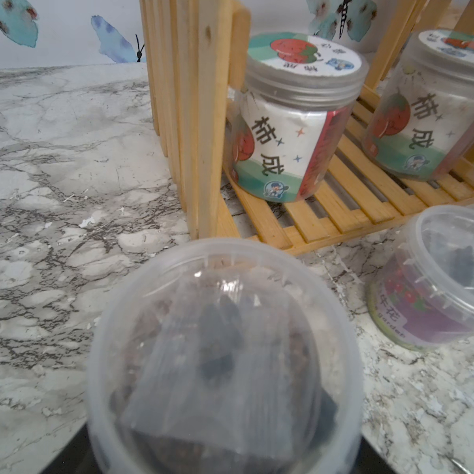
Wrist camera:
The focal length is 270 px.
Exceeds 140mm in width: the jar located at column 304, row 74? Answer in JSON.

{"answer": false}

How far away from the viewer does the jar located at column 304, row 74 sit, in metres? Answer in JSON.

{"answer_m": 0.148}

